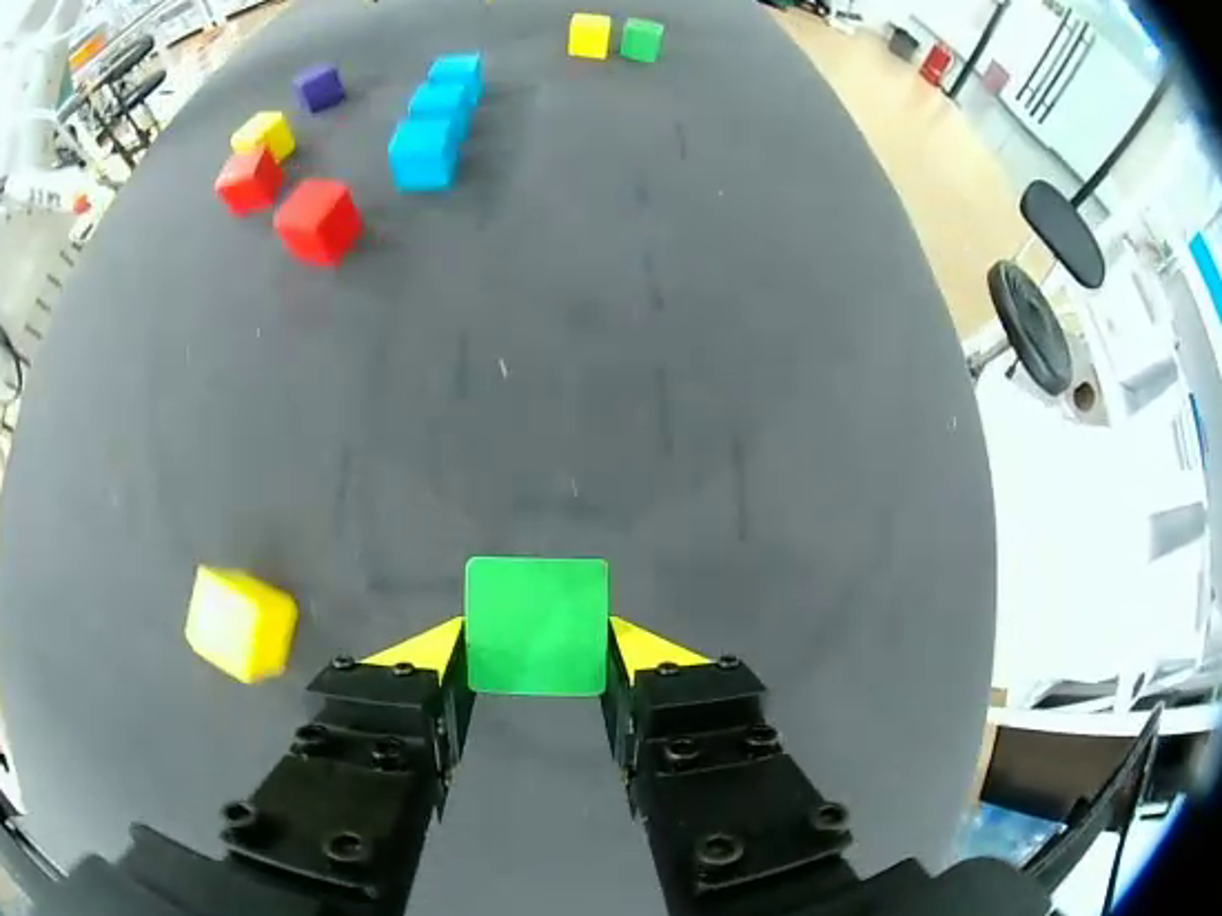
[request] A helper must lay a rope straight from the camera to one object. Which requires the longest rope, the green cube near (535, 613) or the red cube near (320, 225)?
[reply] the red cube
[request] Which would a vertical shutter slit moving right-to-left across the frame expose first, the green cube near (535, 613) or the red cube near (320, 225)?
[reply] the green cube
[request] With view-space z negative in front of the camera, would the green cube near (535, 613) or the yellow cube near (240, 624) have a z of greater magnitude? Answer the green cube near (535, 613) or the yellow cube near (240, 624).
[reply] the yellow cube
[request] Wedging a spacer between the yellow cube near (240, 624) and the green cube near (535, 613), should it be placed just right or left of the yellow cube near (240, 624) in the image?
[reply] right
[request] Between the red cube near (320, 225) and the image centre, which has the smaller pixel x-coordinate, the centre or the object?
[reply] the object
